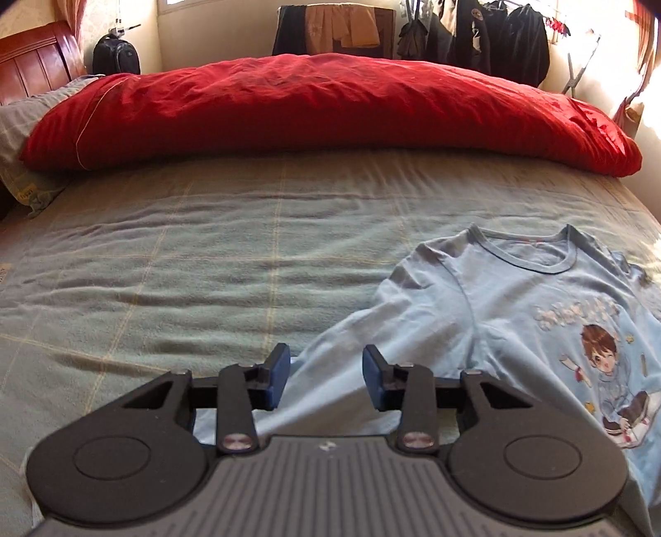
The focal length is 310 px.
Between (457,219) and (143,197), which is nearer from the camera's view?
(457,219)

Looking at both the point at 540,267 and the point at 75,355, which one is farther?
the point at 540,267

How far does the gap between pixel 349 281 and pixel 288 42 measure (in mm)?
1560

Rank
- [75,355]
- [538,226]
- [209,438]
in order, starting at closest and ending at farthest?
[209,438] < [75,355] < [538,226]

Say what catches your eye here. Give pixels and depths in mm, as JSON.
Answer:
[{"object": "long crumpled red quilt", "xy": [322, 112], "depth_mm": 496}]

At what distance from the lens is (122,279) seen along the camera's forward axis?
31.7 centimetres

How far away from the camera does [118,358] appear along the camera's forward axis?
0.241 meters

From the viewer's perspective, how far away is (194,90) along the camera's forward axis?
20.30 inches

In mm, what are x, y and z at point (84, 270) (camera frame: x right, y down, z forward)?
(-335, -12, 328)

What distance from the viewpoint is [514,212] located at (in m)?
0.429

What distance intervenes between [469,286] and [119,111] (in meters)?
0.729

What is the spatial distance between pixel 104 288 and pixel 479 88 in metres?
0.827

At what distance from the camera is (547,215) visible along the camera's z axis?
42.6 cm

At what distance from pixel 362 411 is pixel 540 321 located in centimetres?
21.6

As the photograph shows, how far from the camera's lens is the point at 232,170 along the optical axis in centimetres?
50.3

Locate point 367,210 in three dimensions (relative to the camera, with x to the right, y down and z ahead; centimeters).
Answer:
(5.5, -9.6, 41.9)

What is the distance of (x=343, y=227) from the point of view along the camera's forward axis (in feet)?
1.277

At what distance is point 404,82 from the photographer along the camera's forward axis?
54.9 centimetres
